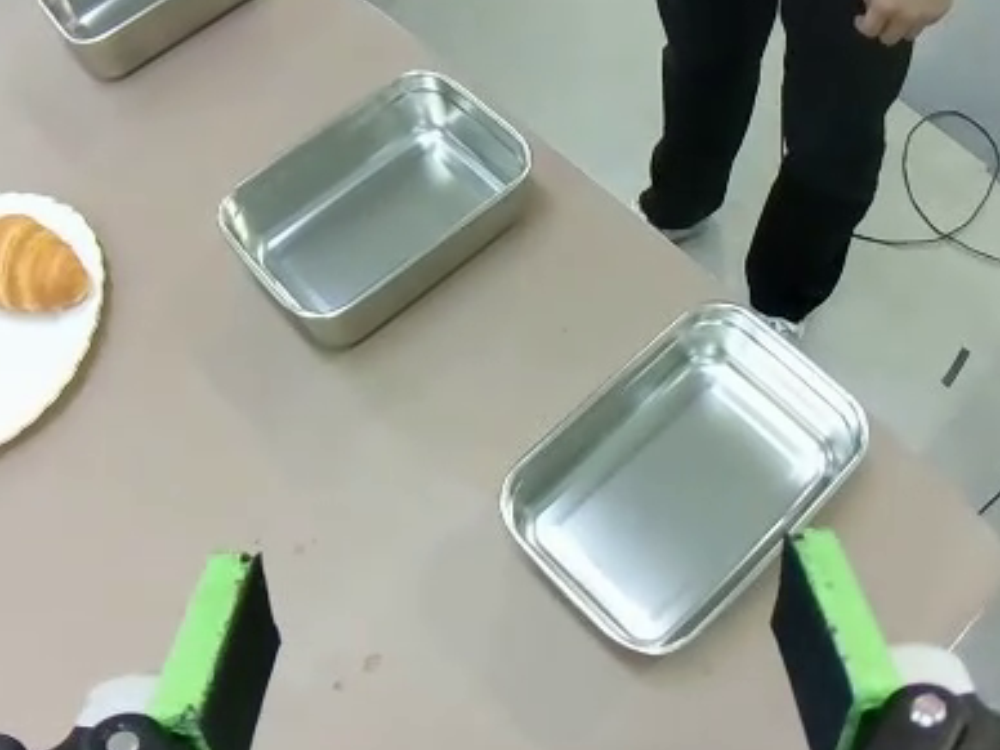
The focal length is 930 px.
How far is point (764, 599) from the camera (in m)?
0.481
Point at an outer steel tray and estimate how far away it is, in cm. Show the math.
Position in the image: (661, 498)
Opposite edges: (564, 592), (801, 355)
Size in the image = sqrt((801 - 564)^2 + (592 - 355)^2) = 335 px
True size: about 18.3 cm
Distance from the camera = focal length * true size / size in the image = 930 * 18.3 / 335 = 50.8 cm
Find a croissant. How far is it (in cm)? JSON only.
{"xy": [14, 264], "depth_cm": 58.9}
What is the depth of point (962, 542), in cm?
48.1
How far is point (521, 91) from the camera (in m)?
1.902
